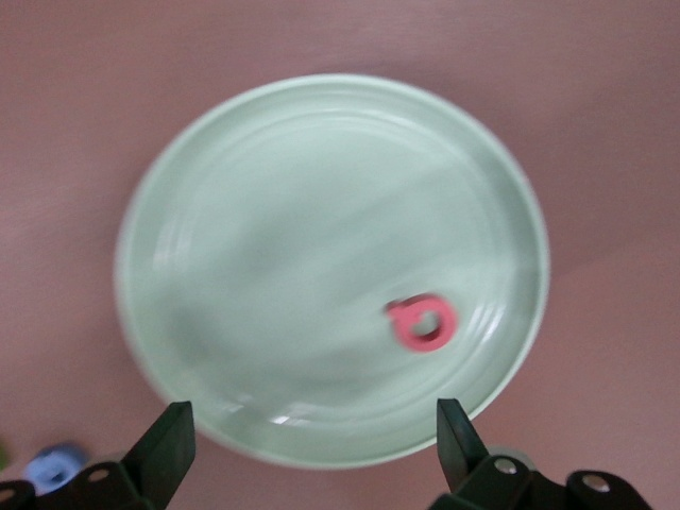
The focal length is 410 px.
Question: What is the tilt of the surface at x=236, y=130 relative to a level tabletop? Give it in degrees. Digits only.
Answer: 48

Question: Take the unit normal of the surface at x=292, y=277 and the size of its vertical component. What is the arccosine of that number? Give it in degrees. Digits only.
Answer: 0

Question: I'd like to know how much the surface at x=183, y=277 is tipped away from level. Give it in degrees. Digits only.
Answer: 23

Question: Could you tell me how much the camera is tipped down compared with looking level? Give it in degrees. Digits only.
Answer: 71

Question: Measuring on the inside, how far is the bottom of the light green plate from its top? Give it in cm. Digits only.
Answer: 2

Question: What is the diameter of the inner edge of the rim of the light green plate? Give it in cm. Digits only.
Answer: 19

